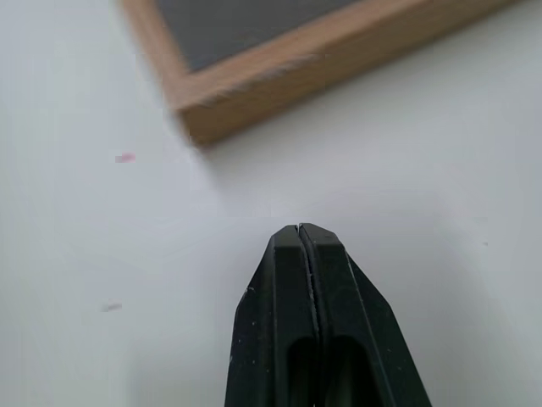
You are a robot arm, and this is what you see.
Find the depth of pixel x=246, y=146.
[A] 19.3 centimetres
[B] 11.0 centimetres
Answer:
[B] 11.0 centimetres
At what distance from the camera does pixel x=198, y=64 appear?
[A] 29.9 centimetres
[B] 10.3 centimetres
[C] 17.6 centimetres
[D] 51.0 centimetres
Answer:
[B] 10.3 centimetres
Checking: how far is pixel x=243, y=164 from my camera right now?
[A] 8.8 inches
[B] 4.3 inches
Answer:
[B] 4.3 inches
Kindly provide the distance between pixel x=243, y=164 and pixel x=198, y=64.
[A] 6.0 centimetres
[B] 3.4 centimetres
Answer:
[B] 3.4 centimetres
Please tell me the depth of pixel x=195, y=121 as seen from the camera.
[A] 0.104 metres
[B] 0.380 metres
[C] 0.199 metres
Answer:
[A] 0.104 metres
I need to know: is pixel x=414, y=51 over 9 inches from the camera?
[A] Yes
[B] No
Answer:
[B] No
